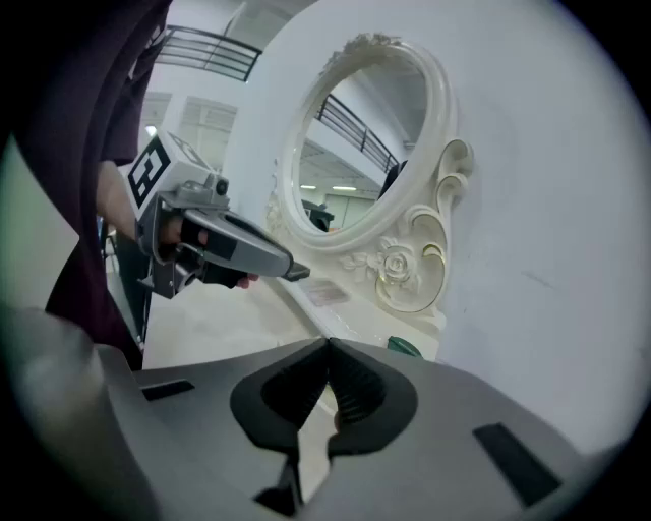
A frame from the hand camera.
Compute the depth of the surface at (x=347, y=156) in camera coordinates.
approx. 321.1cm
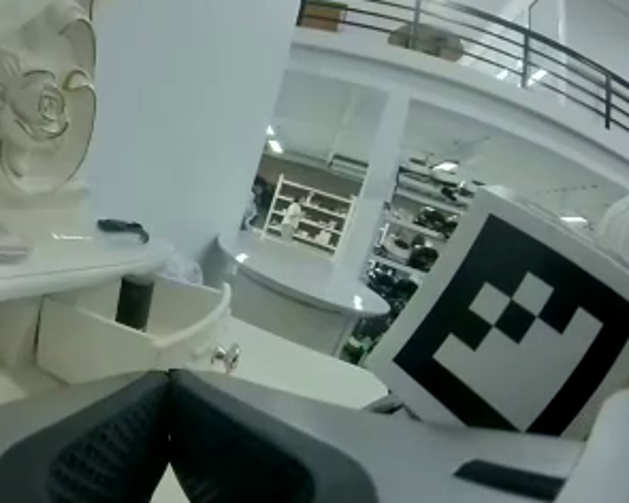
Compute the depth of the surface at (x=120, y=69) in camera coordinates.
approx. 33.1cm
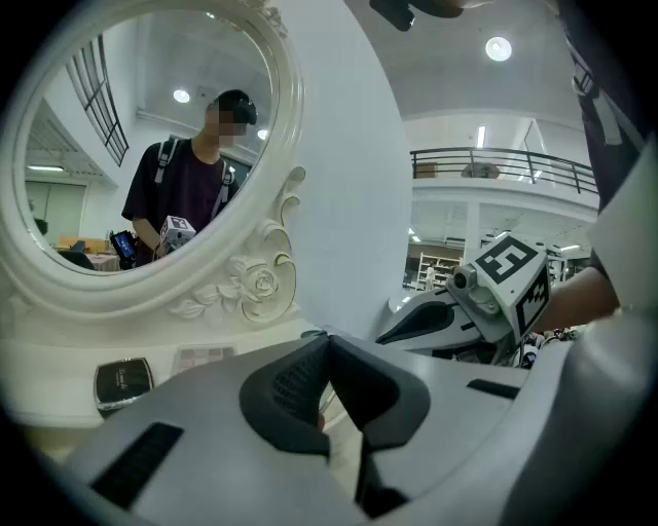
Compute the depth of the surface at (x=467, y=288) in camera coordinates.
approx. 13.5cm
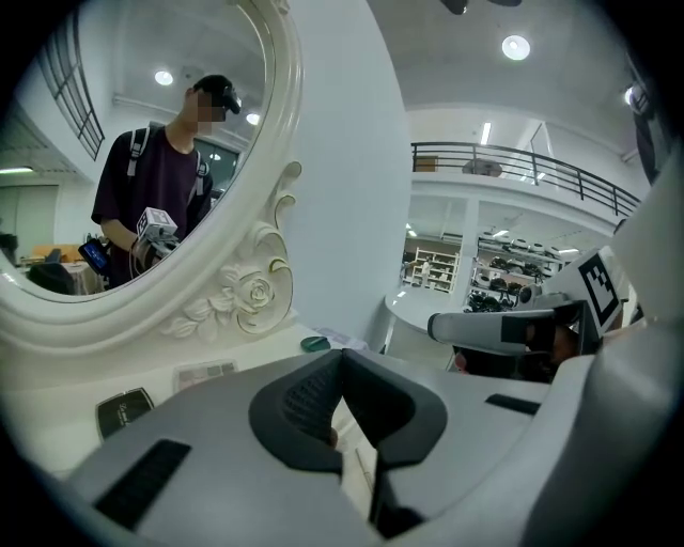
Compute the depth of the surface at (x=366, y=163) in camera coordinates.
approx. 55.2cm
